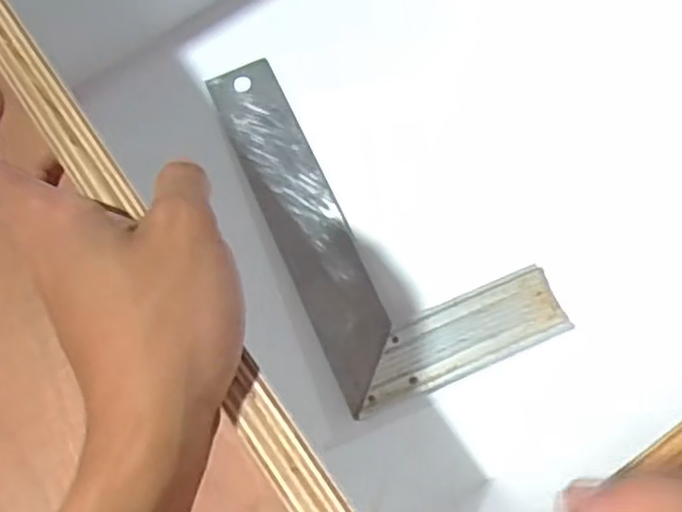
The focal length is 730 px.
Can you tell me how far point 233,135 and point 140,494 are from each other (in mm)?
298

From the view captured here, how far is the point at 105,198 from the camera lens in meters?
0.30

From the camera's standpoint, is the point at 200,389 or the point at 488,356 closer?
the point at 200,389

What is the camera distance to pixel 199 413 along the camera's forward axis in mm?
250

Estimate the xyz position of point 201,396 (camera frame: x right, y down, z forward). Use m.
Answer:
(-0.049, 0.049, 0.250)

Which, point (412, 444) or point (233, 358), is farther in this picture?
point (412, 444)

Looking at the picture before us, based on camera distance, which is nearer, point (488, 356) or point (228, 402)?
point (228, 402)

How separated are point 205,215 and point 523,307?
24.3 centimetres

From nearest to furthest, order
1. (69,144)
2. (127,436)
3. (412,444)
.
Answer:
(127,436)
(69,144)
(412,444)

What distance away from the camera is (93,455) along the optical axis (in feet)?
0.77

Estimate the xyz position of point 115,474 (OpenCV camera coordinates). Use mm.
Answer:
(-73, 70, 231)

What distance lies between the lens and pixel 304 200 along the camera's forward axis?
1.544ft

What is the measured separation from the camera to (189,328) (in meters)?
0.25

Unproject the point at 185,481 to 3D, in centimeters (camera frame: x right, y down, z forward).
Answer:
(-5.4, 7.9, 25.2)

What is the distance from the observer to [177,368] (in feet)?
0.81

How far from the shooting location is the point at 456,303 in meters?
0.44

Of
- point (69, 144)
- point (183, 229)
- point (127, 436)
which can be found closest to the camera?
point (127, 436)

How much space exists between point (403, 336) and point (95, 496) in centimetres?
23.9

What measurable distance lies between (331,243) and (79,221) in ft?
0.70

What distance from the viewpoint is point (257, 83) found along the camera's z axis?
50.0cm

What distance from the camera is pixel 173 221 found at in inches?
10.22

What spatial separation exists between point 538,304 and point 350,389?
0.412ft

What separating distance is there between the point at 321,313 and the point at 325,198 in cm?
7.6
